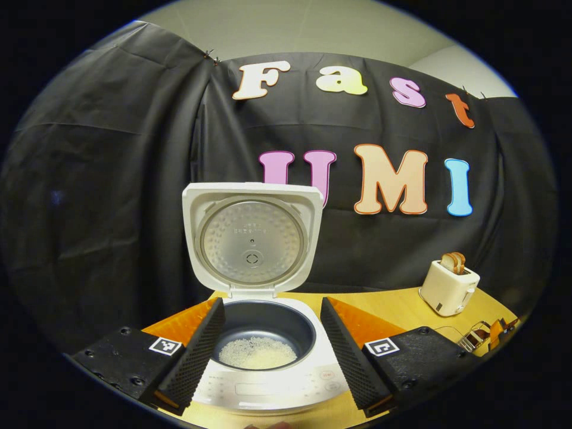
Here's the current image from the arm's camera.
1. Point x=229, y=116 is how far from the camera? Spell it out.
seventy-two centimetres
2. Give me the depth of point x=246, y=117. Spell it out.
seventy-two centimetres
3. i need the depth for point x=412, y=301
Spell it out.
forty-nine centimetres
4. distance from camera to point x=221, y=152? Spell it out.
seventy-two centimetres
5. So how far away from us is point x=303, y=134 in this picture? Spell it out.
sixty-seven centimetres
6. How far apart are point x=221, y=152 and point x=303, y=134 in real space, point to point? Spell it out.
thirty-four centimetres
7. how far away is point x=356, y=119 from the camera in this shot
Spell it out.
sixty-two centimetres
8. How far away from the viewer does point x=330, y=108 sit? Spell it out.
sixty-three centimetres
